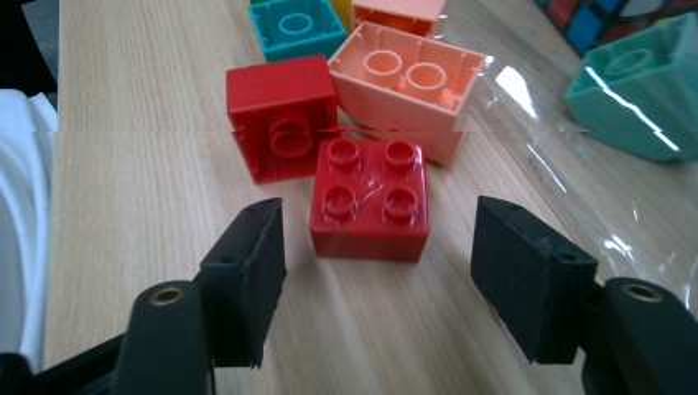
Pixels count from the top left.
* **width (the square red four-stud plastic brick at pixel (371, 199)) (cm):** 3.0
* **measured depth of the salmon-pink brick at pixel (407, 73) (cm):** 11.6
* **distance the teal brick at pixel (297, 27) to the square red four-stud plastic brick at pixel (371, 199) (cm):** 8.3
